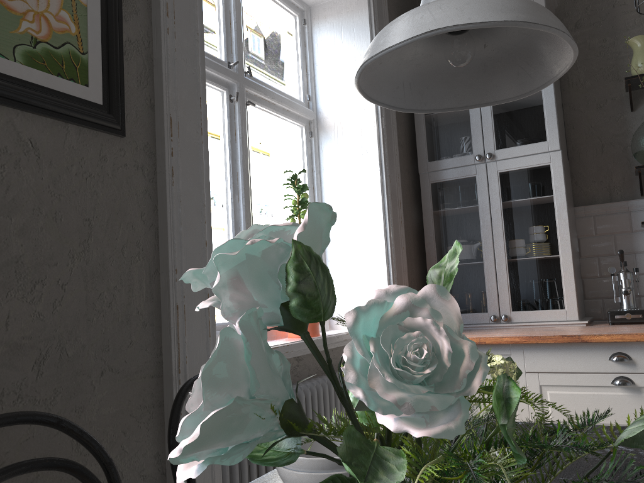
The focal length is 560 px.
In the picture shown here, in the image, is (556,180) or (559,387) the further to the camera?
(556,180)

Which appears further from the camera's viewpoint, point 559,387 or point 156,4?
point 559,387

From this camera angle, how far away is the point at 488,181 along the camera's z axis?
347cm

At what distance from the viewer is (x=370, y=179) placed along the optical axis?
2.99 meters

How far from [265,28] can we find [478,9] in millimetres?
9235

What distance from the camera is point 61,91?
51.8 inches

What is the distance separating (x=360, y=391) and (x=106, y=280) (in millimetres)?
1301

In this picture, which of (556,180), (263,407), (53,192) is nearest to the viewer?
(263,407)

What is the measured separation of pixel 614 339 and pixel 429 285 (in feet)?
7.82

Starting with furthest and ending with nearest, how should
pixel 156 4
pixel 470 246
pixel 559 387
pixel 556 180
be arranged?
pixel 470 246 → pixel 556 180 → pixel 559 387 → pixel 156 4

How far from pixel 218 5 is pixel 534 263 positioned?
6.75 ft

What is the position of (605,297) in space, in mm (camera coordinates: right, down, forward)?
(1469, 318, 3148)

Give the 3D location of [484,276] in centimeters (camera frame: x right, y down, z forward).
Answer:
(78, 20, 312)

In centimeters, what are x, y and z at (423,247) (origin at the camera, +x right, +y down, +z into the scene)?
(48, 4, 345)

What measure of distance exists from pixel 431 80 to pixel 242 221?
4.98 feet

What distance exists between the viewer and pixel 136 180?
1.50 metres

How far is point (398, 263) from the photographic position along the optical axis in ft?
9.81

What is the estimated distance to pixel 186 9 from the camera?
67.1 inches

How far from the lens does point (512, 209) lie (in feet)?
10.1

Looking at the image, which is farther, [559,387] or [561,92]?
[561,92]

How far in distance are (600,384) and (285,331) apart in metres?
2.42

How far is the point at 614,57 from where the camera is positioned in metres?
3.24

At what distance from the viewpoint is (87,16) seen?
1404 mm
